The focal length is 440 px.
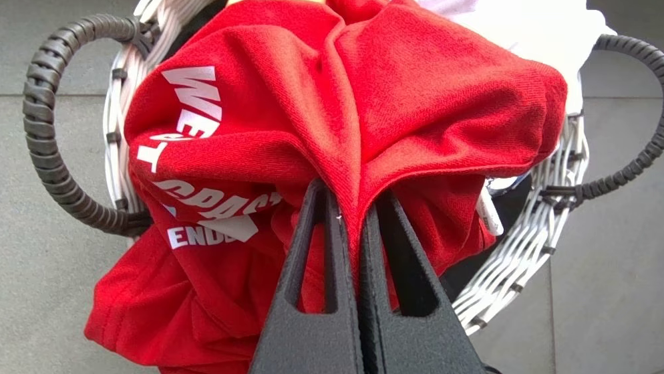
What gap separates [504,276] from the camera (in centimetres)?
36.6

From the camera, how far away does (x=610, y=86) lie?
0.908 m

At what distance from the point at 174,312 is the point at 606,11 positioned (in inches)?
37.72

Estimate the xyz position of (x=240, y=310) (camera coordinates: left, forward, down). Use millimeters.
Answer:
(47, 216, 63)

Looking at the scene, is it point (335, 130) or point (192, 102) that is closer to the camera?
point (335, 130)

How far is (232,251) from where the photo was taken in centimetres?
21.2

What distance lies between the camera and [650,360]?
0.966 m

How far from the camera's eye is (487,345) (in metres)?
0.772

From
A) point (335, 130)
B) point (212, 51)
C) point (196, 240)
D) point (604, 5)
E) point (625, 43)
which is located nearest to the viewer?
point (335, 130)

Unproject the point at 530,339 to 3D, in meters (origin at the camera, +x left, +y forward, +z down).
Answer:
(-0.369, 0.822, 0.285)

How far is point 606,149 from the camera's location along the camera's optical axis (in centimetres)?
91.3

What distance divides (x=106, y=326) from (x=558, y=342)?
0.865 metres

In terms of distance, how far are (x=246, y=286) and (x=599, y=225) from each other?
0.875 meters

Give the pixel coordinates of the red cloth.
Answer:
(351, 191)

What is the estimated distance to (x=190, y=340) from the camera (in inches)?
9.07

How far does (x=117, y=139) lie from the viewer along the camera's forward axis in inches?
10.12

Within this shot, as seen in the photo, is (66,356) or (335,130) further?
(66,356)

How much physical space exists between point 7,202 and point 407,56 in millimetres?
556
